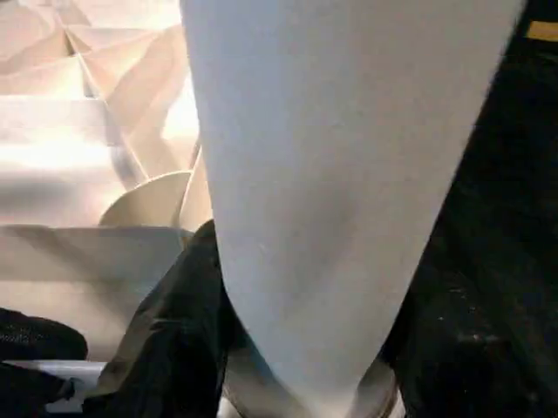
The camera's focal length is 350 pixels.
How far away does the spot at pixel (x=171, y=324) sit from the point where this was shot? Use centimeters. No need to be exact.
6 centimetres
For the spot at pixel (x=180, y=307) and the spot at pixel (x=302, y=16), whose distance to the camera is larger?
The spot at pixel (x=180, y=307)
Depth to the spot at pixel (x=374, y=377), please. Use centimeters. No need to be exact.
9 centimetres
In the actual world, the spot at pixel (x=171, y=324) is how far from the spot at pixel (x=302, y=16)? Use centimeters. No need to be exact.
6 centimetres
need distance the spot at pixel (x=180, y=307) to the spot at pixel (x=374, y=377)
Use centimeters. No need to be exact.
5 centimetres
